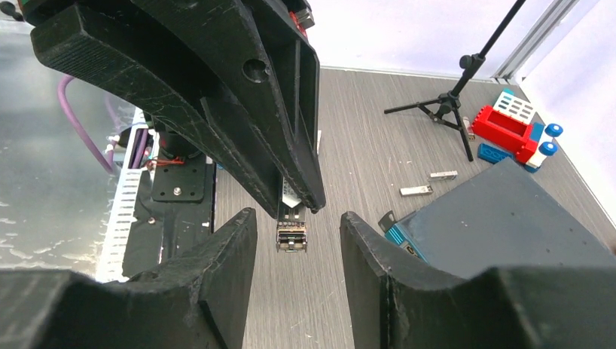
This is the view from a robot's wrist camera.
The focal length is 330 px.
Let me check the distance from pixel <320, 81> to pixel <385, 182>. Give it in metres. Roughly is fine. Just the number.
0.25
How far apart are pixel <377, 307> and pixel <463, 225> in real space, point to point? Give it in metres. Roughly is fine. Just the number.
0.45
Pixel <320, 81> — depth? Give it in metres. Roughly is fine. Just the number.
0.66
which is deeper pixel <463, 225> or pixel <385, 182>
pixel <385, 182>
